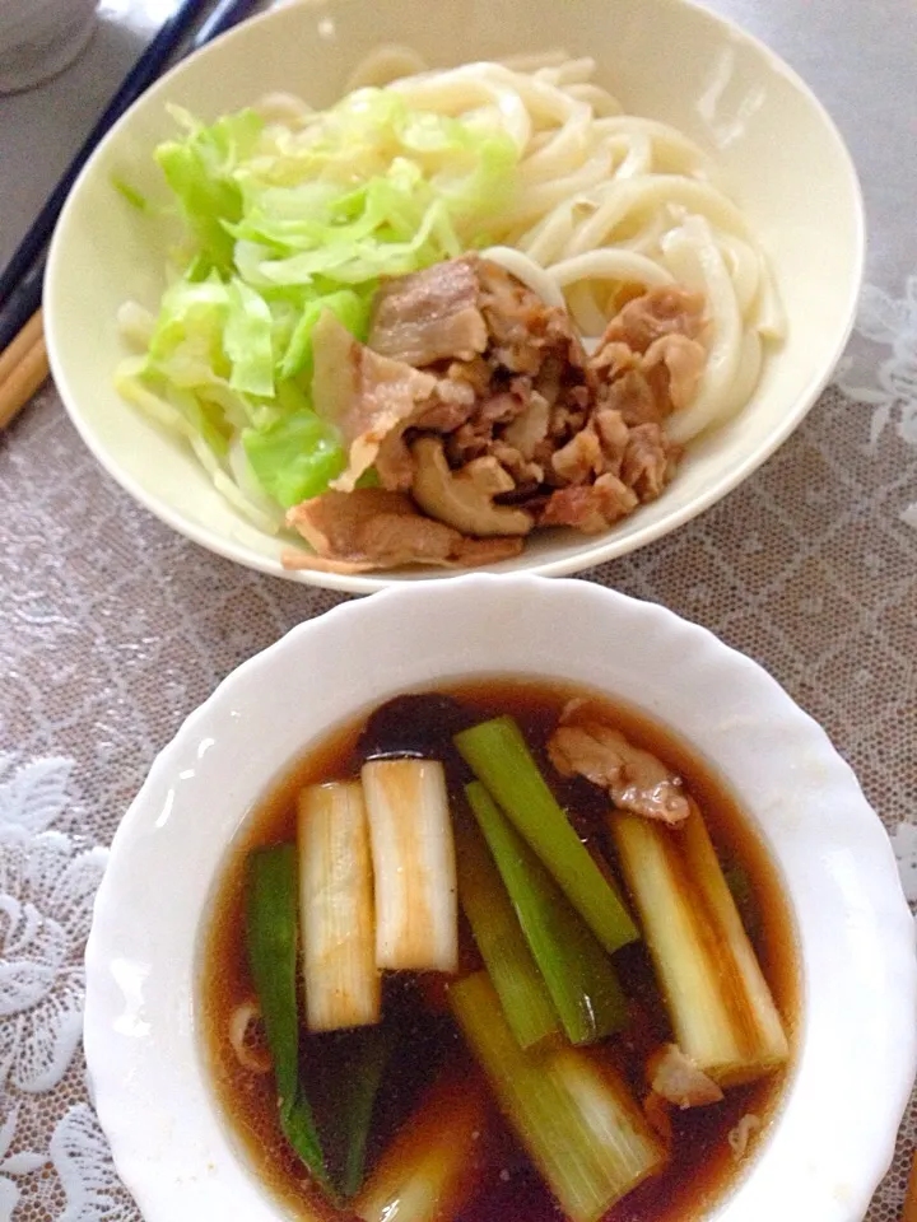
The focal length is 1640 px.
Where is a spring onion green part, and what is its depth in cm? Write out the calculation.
Position in the image: (279, 989)
Edge pixels: (261, 849), (322, 1185)
Span in pixels = √((322 − 261)² + (1185 − 849)²) = 341 px
True span ≈ 6.6 cm
Depth = focal length × true span / span in pixels = 1640 × 6.6 / 341 = 31.7 cm
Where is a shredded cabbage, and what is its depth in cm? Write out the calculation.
Position in the image: (296, 269)
Edge pixels: (181, 433), (410, 108)
Span in pixels = √((410 − 181)² + (433 − 108)²) = 398 px
True span ≈ 9.9 cm
Depth = focal length × true span / span in pixels = 1640 × 9.9 / 398 = 40.8 cm
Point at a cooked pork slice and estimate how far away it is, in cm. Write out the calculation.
Position in the image: (382, 533)
Edge pixels: (288, 523), (520, 549)
Span in pixels = √((520 − 288)² + (549 − 523)²) = 233 px
True span ≈ 5.3 cm
Depth = focal length × true span / span in pixels = 1640 × 5.3 / 233 = 37.3 cm
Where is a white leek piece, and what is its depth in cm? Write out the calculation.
Position in the image: (701, 950)
Edge pixels: (647, 820), (754, 1080)
Span in pixels = √((754 − 647)² + (1080 − 820)²) = 281 px
True span ≈ 5.4 cm
Depth = focal length × true span / span in pixels = 1640 × 5.4 / 281 = 31.5 cm
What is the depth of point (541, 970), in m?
0.31
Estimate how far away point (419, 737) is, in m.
0.33
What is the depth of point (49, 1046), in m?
0.34
